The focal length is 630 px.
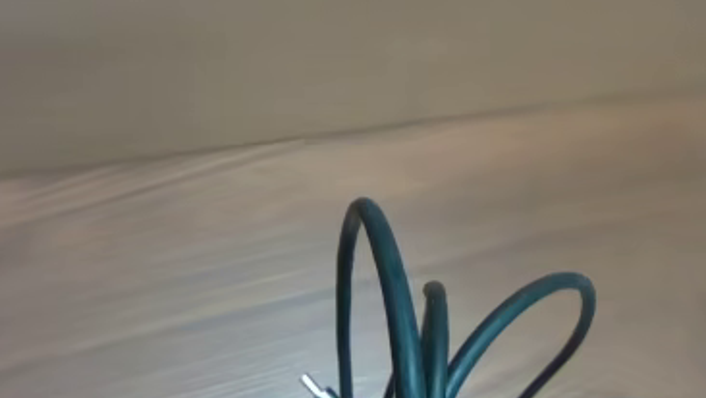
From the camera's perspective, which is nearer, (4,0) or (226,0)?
(4,0)

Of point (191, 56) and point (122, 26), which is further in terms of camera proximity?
point (191, 56)

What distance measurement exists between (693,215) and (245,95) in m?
0.497

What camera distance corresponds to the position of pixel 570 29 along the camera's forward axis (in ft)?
2.044

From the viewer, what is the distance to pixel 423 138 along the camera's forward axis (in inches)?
26.17

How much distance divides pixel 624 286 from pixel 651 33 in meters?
0.284

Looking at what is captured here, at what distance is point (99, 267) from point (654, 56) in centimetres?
62.4

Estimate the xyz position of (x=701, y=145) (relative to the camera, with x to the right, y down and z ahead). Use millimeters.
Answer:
(433, -68, 739)

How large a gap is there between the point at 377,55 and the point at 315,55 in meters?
0.058

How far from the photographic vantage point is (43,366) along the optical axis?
0.476m

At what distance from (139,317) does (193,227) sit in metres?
0.092

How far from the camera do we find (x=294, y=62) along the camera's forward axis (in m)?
0.550

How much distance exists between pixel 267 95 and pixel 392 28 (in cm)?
12.5

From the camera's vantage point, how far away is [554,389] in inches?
20.64

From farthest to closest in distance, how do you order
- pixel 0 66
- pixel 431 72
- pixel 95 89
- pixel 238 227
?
pixel 431 72
pixel 238 227
pixel 95 89
pixel 0 66

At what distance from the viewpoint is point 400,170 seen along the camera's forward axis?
63.4cm

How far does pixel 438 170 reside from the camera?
64.2cm

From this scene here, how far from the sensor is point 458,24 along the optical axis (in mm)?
569

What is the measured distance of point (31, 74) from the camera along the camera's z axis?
48.6 centimetres

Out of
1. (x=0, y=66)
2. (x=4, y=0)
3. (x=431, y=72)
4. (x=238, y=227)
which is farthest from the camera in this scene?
(x=431, y=72)

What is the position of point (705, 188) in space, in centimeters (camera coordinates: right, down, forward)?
(41.5, -1.4, 69.6)

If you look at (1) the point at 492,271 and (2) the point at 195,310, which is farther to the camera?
(1) the point at 492,271

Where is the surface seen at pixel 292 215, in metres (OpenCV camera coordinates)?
(-0.053, 0.016, 0.584)
